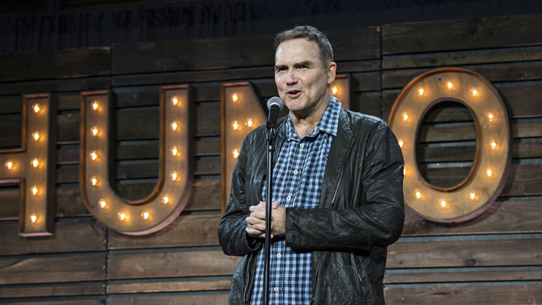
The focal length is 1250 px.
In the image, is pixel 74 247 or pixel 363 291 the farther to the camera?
pixel 74 247

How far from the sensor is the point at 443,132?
30.2 feet

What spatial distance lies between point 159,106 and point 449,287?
112 inches

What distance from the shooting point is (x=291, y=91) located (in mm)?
4703

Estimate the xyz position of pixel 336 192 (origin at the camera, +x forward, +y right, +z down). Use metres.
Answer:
(4.36, 0.23, 0.14)

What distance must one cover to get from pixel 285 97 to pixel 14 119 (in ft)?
20.1

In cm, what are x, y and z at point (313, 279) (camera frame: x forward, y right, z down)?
(418, 14, 42)

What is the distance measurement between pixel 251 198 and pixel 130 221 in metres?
4.95

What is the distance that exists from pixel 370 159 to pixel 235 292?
685mm

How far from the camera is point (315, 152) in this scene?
15.3 ft

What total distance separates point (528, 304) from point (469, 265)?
1.63 ft

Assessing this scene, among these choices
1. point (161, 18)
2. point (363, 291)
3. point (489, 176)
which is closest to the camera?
point (363, 291)

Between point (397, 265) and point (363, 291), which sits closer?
point (363, 291)

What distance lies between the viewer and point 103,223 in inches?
379

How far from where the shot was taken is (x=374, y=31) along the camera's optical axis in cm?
953

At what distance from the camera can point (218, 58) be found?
9.95 m

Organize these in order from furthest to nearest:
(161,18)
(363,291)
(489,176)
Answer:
(161,18)
(489,176)
(363,291)

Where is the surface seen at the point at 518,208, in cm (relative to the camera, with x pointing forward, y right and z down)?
(880, 174, 40)

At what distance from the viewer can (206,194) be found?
964 centimetres

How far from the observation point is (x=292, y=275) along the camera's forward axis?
14.1ft

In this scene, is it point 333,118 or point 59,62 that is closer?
point 333,118

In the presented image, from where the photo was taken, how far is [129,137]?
33.0 feet

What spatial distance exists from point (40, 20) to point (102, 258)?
7.34 feet
